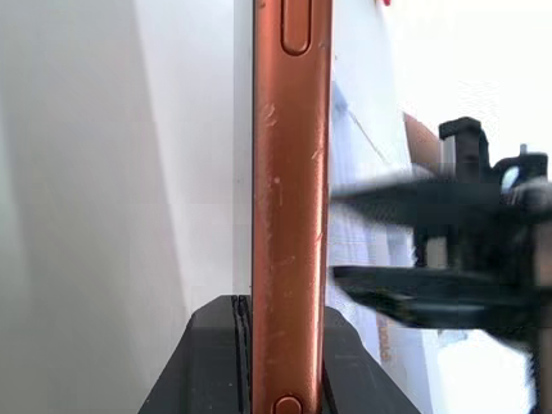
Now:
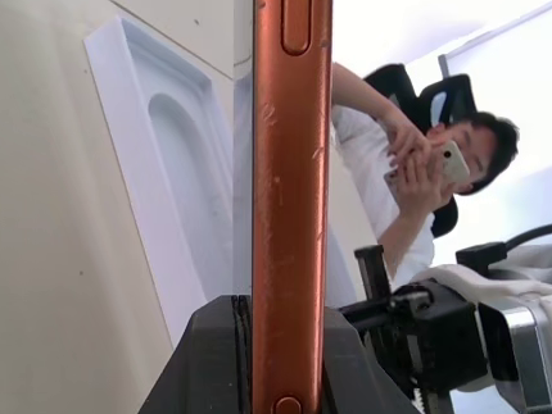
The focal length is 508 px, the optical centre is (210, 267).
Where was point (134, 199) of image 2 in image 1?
hidden
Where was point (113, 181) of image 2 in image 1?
hidden
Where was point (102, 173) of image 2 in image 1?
hidden
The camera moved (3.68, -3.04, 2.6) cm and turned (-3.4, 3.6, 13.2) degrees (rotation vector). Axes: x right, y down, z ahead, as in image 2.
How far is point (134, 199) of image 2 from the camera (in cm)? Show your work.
Match in image 1: hidden, so can't triangulate
Estimated depth: about 22.3 cm
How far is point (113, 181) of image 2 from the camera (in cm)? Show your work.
Match in image 1: hidden, so can't triangulate
Estimated depth: about 21.9 cm
